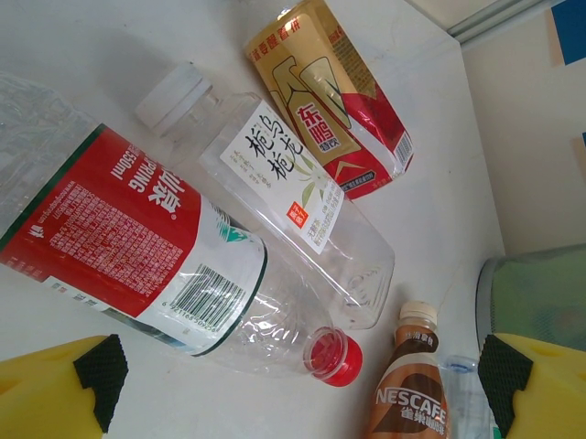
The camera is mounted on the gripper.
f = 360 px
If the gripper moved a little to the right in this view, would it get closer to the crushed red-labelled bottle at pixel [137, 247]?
no

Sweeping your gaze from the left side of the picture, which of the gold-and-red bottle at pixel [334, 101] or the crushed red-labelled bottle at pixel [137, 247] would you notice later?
the gold-and-red bottle

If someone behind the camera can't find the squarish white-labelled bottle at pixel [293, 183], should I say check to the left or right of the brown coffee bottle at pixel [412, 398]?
left

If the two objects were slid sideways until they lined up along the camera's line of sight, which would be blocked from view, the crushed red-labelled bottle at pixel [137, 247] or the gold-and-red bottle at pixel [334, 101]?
the gold-and-red bottle

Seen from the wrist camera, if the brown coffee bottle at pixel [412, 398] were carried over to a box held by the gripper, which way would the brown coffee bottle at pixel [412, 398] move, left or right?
left

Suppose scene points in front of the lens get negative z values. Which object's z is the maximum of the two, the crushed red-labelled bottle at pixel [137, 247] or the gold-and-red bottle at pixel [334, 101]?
the crushed red-labelled bottle

